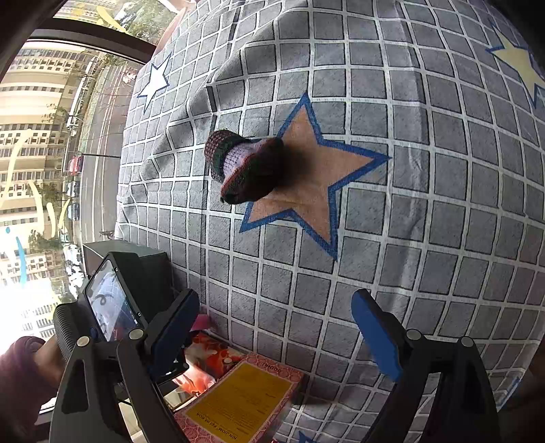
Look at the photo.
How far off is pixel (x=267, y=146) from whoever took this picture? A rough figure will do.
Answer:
Around 0.17 metres.
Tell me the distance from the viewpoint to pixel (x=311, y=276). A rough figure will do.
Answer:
Around 0.20 metres.
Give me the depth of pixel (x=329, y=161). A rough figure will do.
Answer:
Around 0.18 metres.
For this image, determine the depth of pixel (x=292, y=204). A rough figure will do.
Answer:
Around 0.20 metres.
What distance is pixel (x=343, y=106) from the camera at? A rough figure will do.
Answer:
Around 0.16 metres.
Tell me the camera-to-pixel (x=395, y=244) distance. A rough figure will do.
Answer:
Around 0.16 metres.
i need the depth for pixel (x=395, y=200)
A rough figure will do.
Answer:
Around 0.15 metres.
